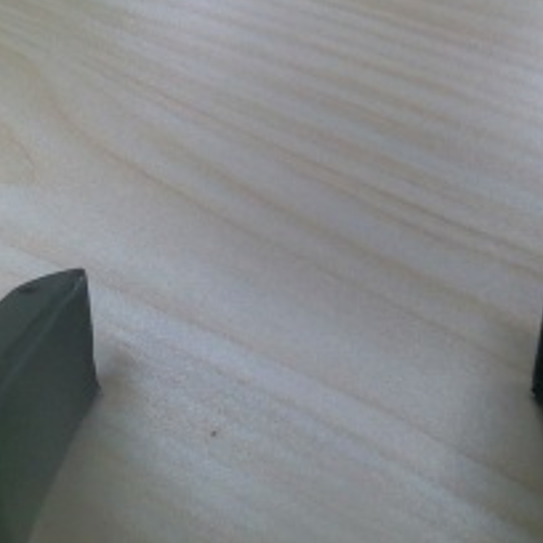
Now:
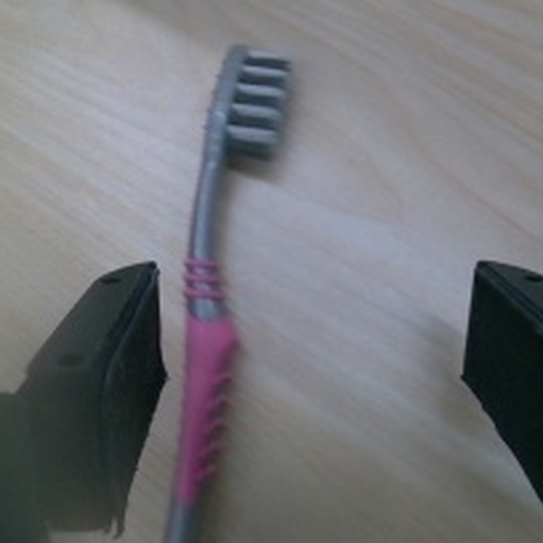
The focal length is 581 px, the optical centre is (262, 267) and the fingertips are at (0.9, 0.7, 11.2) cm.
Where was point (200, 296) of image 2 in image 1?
out of view
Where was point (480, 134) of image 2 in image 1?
[124, 102]
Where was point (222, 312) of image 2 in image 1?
out of view
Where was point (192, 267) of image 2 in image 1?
out of view
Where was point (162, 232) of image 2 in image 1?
out of view
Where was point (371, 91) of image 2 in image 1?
[20, 73]
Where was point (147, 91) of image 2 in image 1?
out of view
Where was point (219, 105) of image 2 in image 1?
out of view
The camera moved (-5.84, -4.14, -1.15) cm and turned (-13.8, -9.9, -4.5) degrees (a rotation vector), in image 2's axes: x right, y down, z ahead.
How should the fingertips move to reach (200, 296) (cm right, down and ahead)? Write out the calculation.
In image 1: out of view, so can't triangulate
Estimated depth ≈ 12.8 cm
Right of the camera = (x - centre x) · depth / focal length = (200 - 262) · 12.8 / 581 = -1.4 cm
Down from the camera = (y - centre y) · depth / focal length = (296 - 267) · 12.8 / 581 = 0.6 cm
From the fingertips = (right, down, depth) - fingertips = (-1.4, 0.6, 12.8) - (0.9, 0.7, 11.2) = (-2.3, -0.1, 1.6) cm
Would closing now pinch that exact spot? no
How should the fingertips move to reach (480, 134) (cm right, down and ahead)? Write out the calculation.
In image 1: (124, 102)
Lens distortion: small
Corrected for the turn = (124, 102) rotated by (13.8, 9.9, 4.5) degrees = (238, -65)
Parallax in x = 238 - 480 = -242 px
Pixels from centre = 238 - 262 = -24 px
Depth = (focal length · move right - pixels from centre · move ahead) / parallax = (581 · (-5.84) - (-24) · (-1.15)) / (-242) = (-3393.04 - 27.6) / (-242) = -3420.64 / (-242) = 14.1 cm
Right of the camera = (x - centre x) · depth / focal length = (480 - 262) · 14.1 / 581 = 5.3 cm
Down from the camera = (y - centre y) · depth / focal length = (134 - 267) · 14.1 / 581 = -3.2 cm
From the fingertips = (right, down, depth) - fingertips = (5.3, -3.2, 14.1) - (0.9, 0.7, 11.2) = (4.4, -3.9, 2.9) cm
Would closing now pinch that exact spot? no
